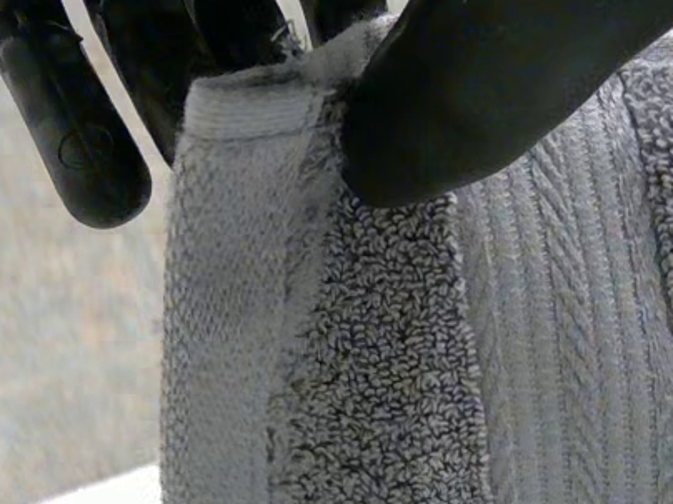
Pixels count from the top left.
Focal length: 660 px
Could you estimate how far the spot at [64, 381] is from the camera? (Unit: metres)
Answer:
I'd say 0.633 m.
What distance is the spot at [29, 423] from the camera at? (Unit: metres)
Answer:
The spot at [29, 423] sits about 0.623 m away.
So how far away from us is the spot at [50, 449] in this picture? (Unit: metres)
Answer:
The spot at [50, 449] sits about 0.633 m away.
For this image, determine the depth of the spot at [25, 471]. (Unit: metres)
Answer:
About 0.626 m from the camera.
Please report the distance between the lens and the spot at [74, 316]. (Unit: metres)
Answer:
Roughly 0.631 m from the viewpoint.
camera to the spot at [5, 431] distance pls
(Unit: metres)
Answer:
Estimated at 0.616 m.
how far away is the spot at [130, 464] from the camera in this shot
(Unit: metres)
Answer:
Estimated at 0.662 m.
